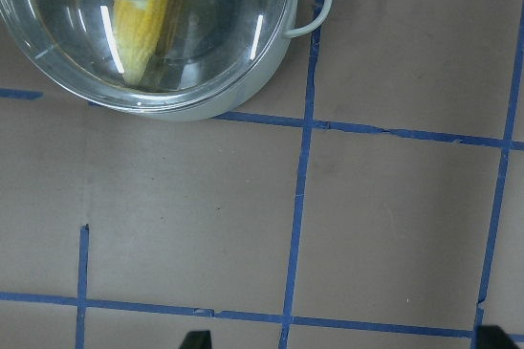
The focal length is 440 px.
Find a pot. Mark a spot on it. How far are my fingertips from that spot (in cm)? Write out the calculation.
Where the fingertips would meet: at (340, 338), depth ≈ 16.0 cm
Pot: at (239, 92), depth ≈ 40.9 cm
Ahead = object depth − fingertip depth = 40.9 − 16.0 = 24.9 cm
Right of the fingertips ≈ -7.5 cm
Down from the fingertips ≈ -13.6 cm
Total distance = √(ahead² + right² + down²) = √(24.9² + (-7.5)² + (-13.6)²) = 29.3 cm
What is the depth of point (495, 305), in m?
0.546
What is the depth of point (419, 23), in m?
0.505
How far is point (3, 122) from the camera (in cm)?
50.0
